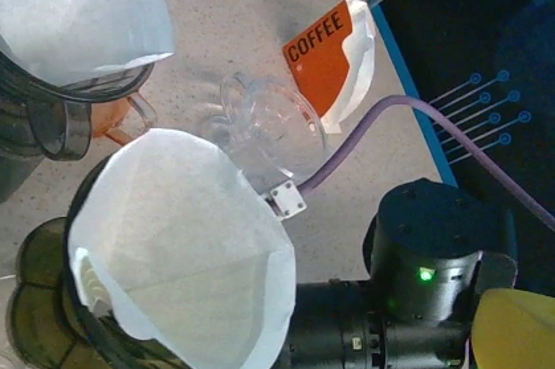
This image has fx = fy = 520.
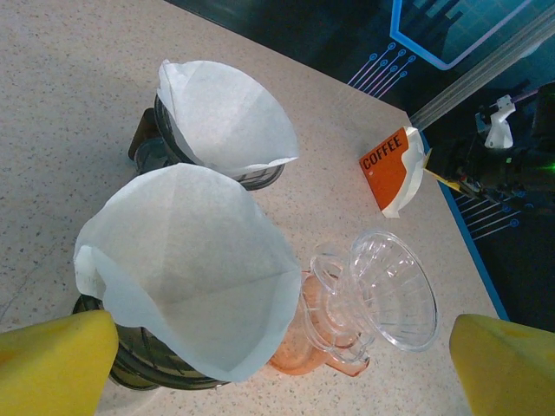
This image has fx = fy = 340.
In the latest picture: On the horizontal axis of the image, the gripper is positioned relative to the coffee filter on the right.
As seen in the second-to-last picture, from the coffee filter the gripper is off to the right.
